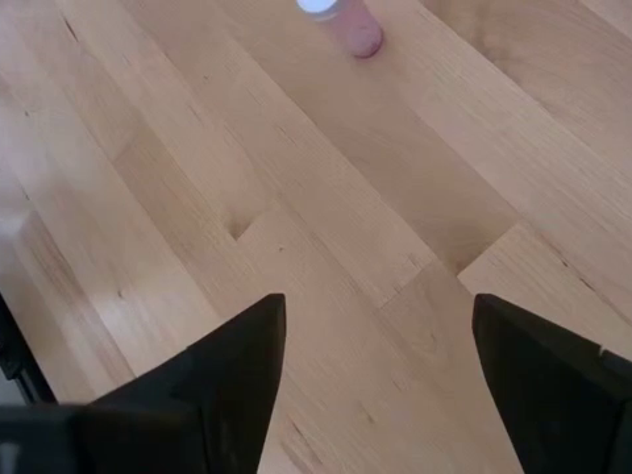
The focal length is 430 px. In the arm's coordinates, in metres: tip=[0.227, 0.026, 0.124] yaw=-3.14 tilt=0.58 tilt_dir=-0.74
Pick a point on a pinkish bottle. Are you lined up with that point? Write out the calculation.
Pinkish bottle: pixel (346, 30)
Spot straight below the gripper: (472, 275)
Error right in the image: about -0.058 m
Error up in the image: about 0.129 m
Image right, in the arm's axes = (cos(yaw), sin(yaw)) = (cos(-3.14), sin(-3.14)) = (-1.000, -0.002)
Image up, in the arm's axes = (-sin(yaw), cos(yaw)) = (0.002, -1.000)
Move = error right * image right + error up * image up = -0.058 * (-1.000, -0.002) + 0.129 * (0.002, -1.000) = (0.058, -0.129) m
New position = tip + move = (0.227, 0.026) + (0.058, -0.129) = (0.285, -0.103) m
Length of the move = sqrt(0.058^2 + (-0.129)^2) = 0.141 m
Lined up (within 0.02 m)? 0.141 >= 0.02, so no
